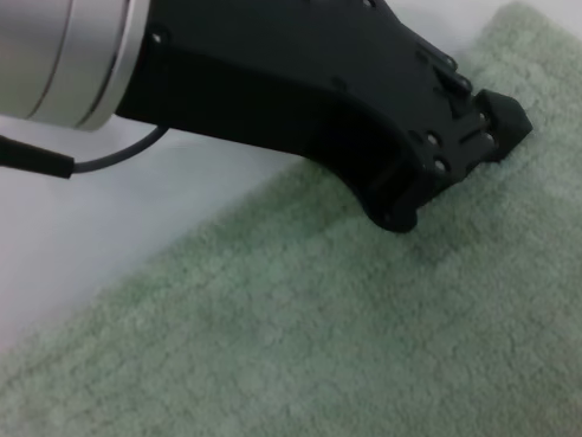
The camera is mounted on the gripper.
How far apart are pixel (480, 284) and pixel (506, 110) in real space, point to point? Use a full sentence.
In the real scene, pixel (480, 284) and pixel (506, 110) are separated by 2.3 in, point to point.

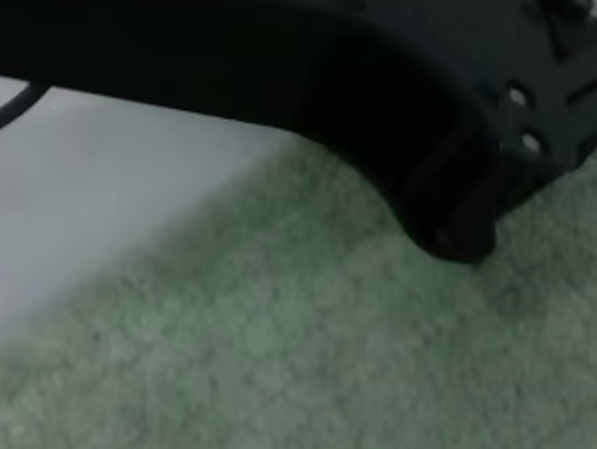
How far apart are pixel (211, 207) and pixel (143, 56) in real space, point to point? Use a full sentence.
In the real scene, pixel (211, 207) and pixel (143, 56) are separated by 2.7 in, point to point.

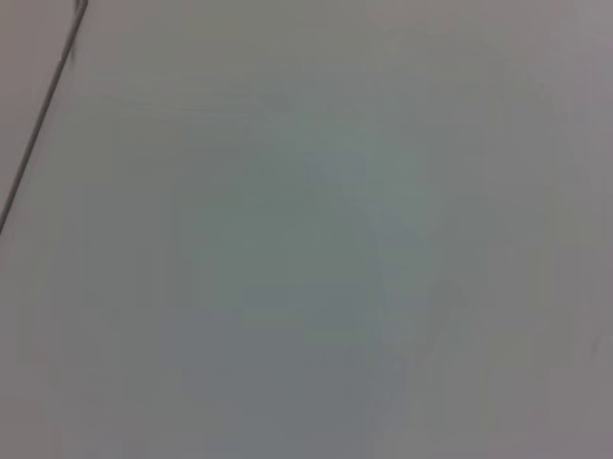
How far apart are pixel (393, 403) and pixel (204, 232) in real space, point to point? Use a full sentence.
In the real scene, pixel (393, 403) and pixel (204, 232) are separated by 5.3 in, point to point.

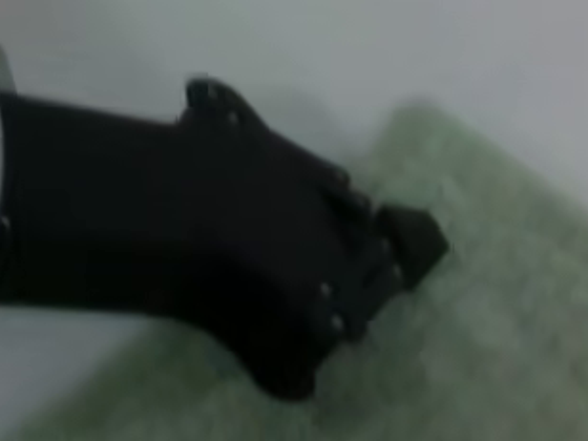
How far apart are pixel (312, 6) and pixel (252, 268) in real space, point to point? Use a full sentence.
In the real scene, pixel (312, 6) and pixel (252, 268) are separated by 5.8 in, point to point.

